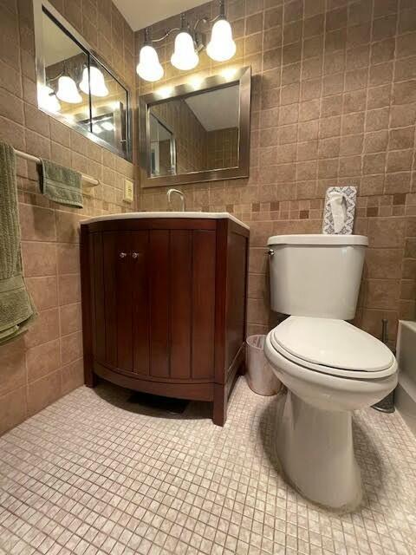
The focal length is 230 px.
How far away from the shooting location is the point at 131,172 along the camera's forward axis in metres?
1.52

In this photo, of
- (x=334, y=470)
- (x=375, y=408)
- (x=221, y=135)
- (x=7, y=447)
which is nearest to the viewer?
(x=334, y=470)

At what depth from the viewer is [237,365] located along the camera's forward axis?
118cm

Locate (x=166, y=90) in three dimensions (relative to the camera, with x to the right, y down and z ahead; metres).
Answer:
(-0.25, -1.15, 1.44)

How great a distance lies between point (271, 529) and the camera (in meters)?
0.59

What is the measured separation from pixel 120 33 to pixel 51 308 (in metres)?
1.62

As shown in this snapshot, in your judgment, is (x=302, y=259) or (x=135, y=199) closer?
(x=302, y=259)

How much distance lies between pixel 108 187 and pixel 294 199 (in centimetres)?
104

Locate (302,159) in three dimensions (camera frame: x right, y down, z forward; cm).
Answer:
(50, -62, 123)

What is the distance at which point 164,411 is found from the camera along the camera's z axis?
3.40 ft

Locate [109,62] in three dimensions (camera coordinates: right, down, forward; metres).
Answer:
(-0.55, -1.21, 1.32)

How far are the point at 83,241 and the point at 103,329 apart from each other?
44 cm

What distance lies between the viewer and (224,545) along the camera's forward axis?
0.56 m

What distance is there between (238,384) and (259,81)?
1.64 meters

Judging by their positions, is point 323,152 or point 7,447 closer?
point 7,447

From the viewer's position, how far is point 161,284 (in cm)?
92

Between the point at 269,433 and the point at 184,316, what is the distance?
1.85 feet

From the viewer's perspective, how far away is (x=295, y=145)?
1232mm

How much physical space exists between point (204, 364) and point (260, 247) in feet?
2.37

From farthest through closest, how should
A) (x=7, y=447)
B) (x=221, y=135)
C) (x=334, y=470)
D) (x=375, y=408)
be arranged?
(x=221, y=135) → (x=375, y=408) → (x=7, y=447) → (x=334, y=470)

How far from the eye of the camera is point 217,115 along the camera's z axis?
1.37 meters

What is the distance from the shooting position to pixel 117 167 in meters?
1.40
